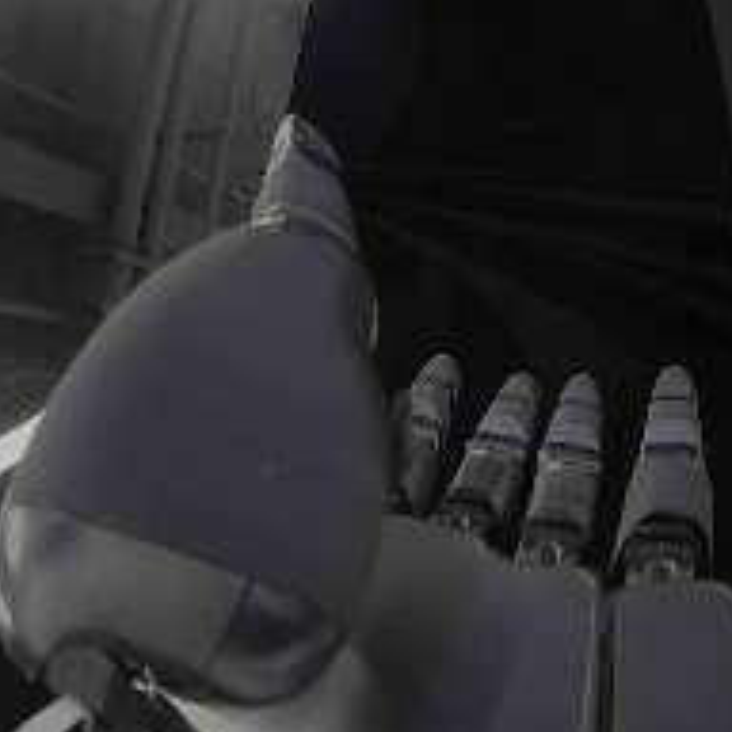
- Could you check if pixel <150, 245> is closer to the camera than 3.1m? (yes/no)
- Yes
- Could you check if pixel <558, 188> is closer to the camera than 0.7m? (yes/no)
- No
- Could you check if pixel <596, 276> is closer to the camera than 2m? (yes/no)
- Yes
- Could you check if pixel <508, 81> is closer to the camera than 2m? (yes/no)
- Yes
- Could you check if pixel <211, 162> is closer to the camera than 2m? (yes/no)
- No
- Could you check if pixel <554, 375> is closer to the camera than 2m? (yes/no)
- Yes
